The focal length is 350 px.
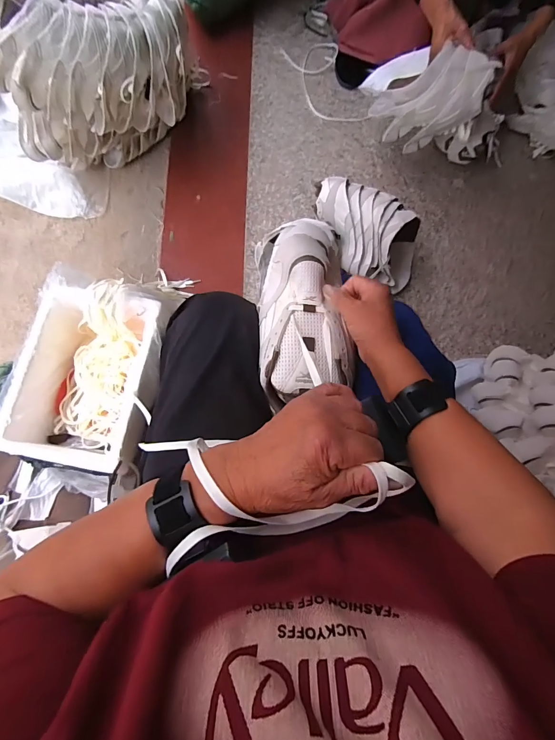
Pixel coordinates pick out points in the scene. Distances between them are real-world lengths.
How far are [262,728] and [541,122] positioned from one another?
1.47 metres

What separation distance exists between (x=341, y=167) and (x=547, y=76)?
72.4 cm

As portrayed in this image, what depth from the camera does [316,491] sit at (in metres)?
0.24

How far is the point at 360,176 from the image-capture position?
1.00 m

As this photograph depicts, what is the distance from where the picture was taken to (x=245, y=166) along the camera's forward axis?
96.4 centimetres

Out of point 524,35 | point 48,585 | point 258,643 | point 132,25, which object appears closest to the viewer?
point 258,643

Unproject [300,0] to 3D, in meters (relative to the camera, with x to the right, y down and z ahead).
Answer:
(0.071, -1.157, 1.094)

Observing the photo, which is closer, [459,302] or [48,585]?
[48,585]

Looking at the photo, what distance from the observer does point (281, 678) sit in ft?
0.57

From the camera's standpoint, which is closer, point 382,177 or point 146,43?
point 146,43

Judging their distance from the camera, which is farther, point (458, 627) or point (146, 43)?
point (146, 43)

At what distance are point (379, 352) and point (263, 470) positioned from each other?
19.6 cm

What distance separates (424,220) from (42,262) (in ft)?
3.46

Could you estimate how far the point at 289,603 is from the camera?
0.21m

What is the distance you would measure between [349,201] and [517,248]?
0.55 metres

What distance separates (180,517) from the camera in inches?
9.66

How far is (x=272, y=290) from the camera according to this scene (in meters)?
0.48

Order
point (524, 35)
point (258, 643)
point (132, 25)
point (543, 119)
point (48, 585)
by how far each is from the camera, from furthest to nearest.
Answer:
point (543, 119) → point (524, 35) → point (132, 25) → point (48, 585) → point (258, 643)

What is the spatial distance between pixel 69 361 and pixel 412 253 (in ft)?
2.96

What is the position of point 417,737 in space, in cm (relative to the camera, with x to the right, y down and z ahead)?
(6.0, 15.7, 14.9)

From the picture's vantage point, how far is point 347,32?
1.00 meters

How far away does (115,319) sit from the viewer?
71.0cm

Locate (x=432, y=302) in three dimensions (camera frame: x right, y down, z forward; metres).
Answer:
(0.420, -0.184, 0.947)
